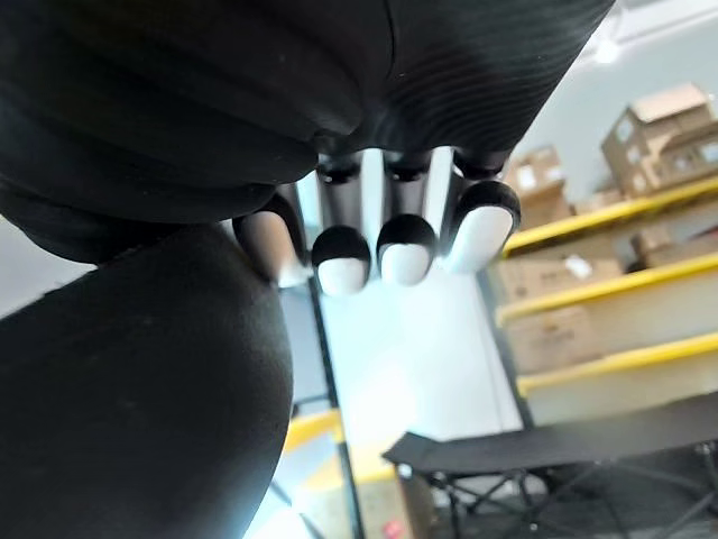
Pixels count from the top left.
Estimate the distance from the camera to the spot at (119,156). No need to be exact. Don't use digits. five centimetres
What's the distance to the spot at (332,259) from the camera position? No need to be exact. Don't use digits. eleven centimetres
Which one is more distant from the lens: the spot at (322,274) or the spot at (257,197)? the spot at (322,274)
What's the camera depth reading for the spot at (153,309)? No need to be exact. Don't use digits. seven centimetres
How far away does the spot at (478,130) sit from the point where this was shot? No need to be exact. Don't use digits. eight centimetres
